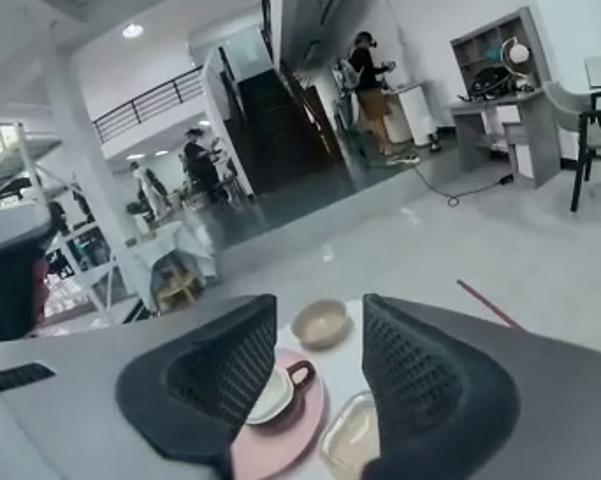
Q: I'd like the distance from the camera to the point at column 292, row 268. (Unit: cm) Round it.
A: About 257 centimeters
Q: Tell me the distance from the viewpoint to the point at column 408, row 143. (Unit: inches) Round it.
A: About 139 inches
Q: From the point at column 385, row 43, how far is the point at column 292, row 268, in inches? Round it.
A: About 143 inches
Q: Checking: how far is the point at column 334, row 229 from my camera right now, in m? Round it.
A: About 2.77 meters
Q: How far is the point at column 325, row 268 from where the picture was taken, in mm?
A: About 2313 millimeters
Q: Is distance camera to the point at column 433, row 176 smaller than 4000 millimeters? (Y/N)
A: Y
